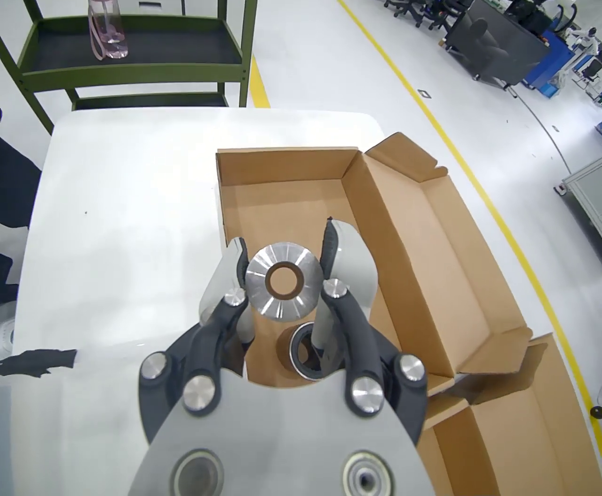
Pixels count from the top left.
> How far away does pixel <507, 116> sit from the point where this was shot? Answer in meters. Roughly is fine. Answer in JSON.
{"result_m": 2.13}
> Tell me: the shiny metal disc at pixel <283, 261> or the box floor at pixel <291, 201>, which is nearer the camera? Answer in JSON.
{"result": "shiny metal disc"}
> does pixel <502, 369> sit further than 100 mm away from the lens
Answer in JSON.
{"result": true}
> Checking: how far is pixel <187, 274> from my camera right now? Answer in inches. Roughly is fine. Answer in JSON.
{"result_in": 11}
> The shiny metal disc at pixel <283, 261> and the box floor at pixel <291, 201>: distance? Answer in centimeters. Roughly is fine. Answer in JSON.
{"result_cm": 25}
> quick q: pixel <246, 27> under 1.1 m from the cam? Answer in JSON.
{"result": true}
